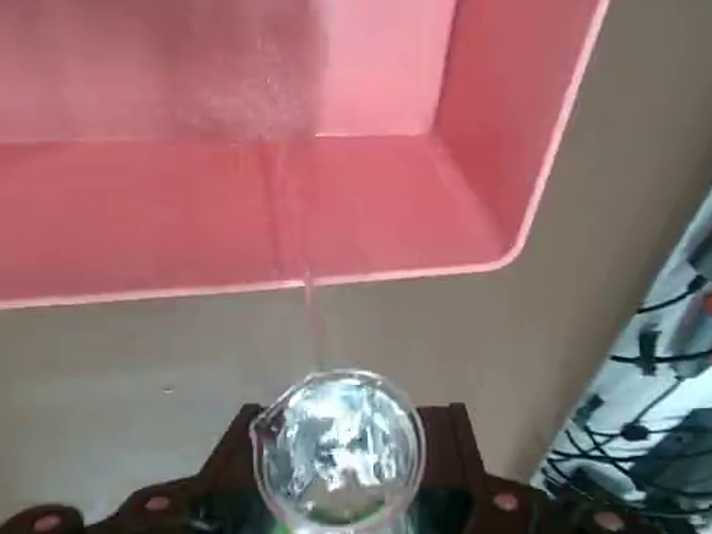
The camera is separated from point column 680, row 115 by 13.3 inches.
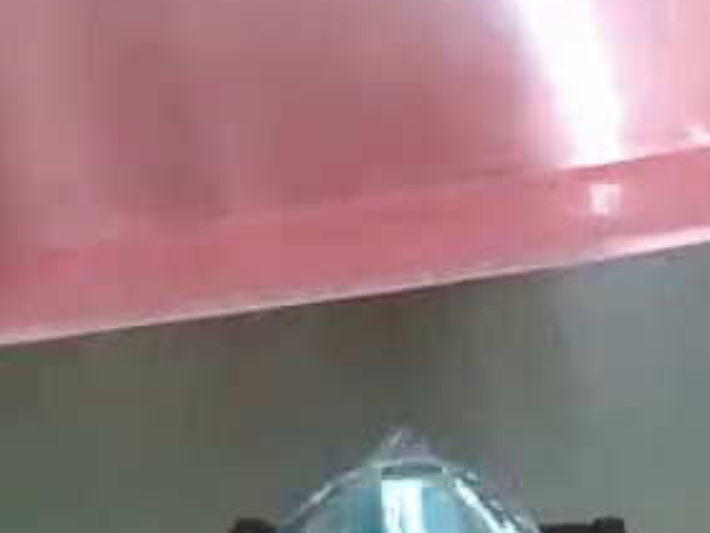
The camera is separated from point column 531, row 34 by 12.6 inches.
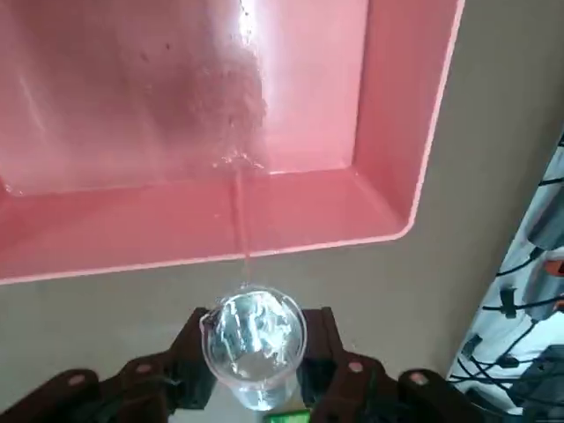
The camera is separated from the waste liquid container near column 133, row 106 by 10.4 inches.
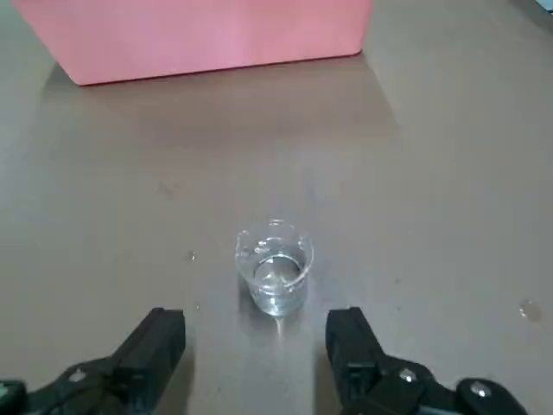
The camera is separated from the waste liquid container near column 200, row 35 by 12.0 inches.
